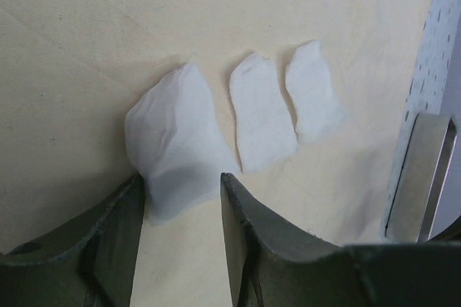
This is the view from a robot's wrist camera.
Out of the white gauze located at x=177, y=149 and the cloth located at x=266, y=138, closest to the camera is the white gauze.
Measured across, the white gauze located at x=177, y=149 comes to 4.5 centimetres.
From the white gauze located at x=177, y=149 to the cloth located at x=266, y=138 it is 8.4 centimetres.
